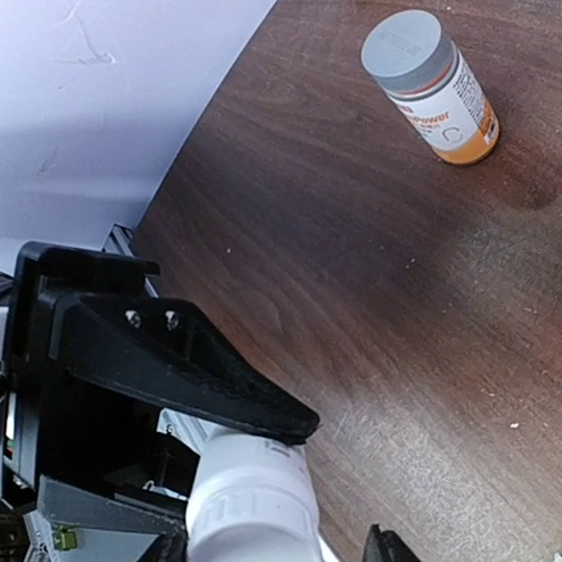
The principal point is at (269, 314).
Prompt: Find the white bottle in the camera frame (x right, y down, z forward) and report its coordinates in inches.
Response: [-0.1, 1.6, 3.4]

